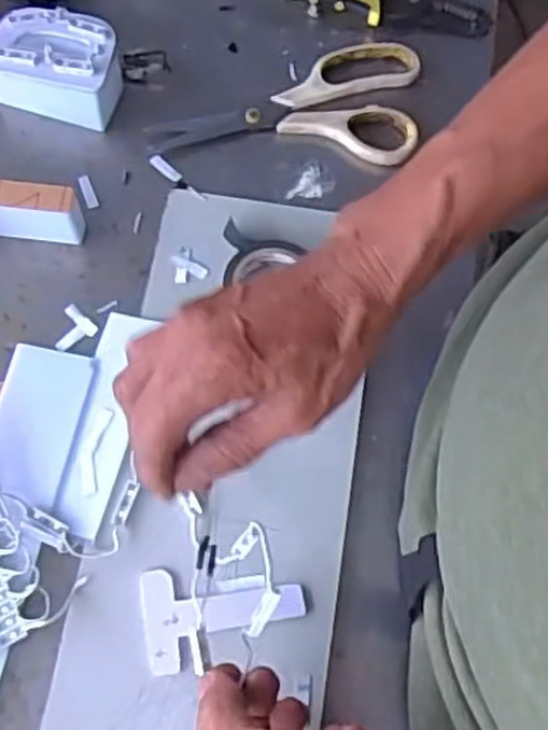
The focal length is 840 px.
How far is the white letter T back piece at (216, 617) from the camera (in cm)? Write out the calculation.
Edges: (142, 625), (305, 603)
Real size ≈ 8.7 cm
Size in the image = sqrt((305 - 142)^2 + (625 - 603)^2) = 164 px
Depth = focal length * real size / size in the image = 840 * 8.7 / 164 = 44.6 cm
